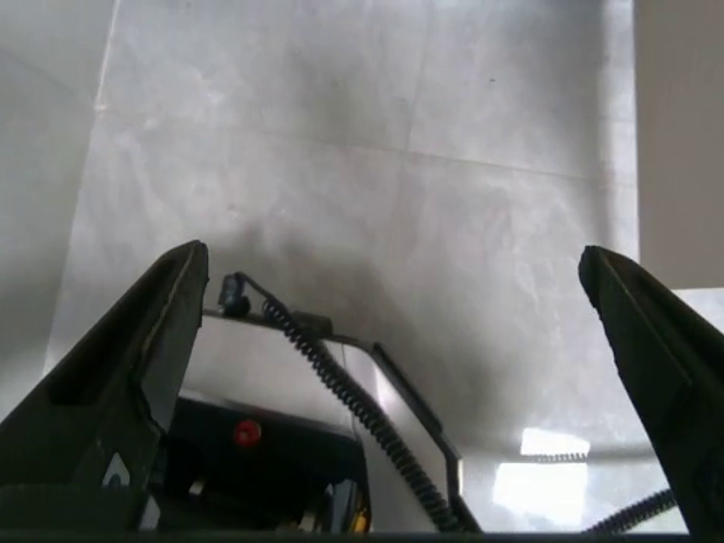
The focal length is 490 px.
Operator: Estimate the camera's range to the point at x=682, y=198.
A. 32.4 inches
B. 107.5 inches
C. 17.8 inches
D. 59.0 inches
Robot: C. 17.8 inches
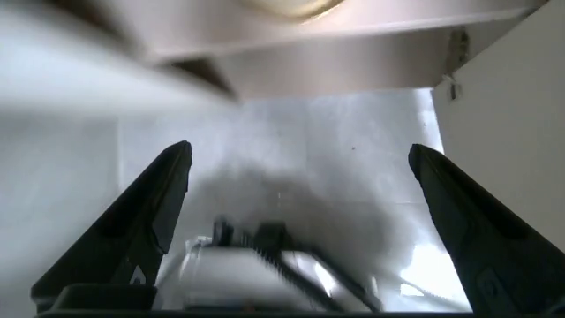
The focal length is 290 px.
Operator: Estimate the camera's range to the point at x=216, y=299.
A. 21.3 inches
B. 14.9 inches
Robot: A. 21.3 inches
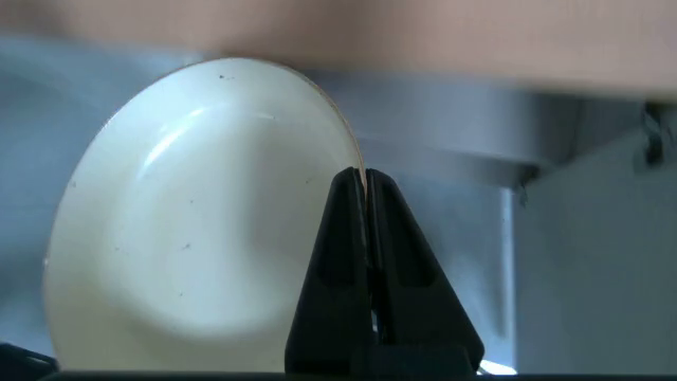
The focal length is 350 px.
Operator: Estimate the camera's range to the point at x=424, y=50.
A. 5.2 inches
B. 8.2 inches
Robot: B. 8.2 inches
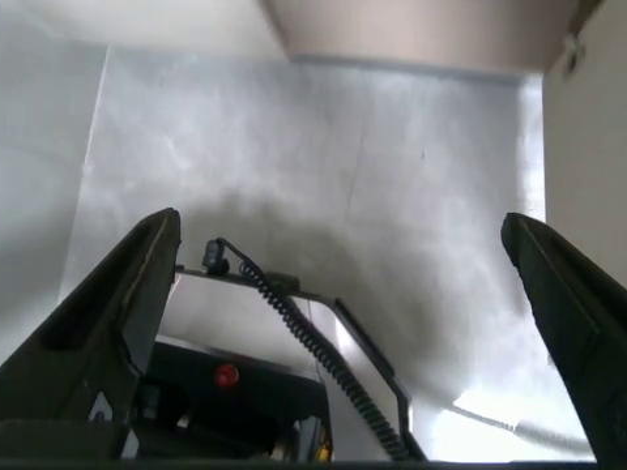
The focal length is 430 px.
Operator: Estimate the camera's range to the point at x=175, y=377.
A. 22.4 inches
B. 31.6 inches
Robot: A. 22.4 inches
